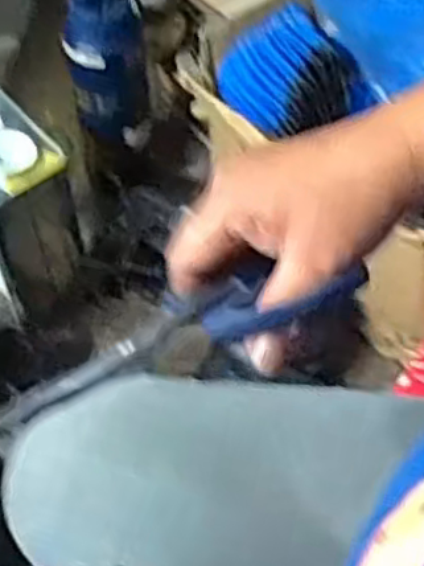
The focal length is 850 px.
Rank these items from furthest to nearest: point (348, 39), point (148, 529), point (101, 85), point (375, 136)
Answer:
point (101, 85)
point (348, 39)
point (148, 529)
point (375, 136)

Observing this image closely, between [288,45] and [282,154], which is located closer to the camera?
[282,154]

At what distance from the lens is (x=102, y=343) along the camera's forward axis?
102.2 cm

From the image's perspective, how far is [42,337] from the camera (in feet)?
3.304

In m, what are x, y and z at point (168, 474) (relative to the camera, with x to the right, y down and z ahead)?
(-0.022, 0.098, 0.435)

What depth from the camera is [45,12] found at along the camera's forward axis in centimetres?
125.6

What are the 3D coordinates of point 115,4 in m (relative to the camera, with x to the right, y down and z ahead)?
(-0.103, -0.297, 0.916)

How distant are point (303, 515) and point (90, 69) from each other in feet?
2.138

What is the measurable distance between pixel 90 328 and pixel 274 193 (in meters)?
0.666

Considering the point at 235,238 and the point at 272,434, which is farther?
the point at 272,434

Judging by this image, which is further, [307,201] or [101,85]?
[101,85]

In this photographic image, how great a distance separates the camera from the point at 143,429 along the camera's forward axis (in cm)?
44.8

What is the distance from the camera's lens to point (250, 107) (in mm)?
864

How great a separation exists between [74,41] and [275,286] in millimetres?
648

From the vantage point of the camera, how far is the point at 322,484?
0.430 meters

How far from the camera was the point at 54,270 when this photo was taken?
959 mm

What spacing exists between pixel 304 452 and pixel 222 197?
0.148m

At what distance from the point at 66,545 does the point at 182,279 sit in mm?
175

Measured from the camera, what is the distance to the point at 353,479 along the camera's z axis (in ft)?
1.409

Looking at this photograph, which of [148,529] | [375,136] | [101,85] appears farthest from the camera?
[101,85]

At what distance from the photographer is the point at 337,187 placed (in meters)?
0.364

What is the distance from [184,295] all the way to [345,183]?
89 millimetres

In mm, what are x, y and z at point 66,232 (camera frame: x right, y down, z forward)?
(-165, -57, 964)
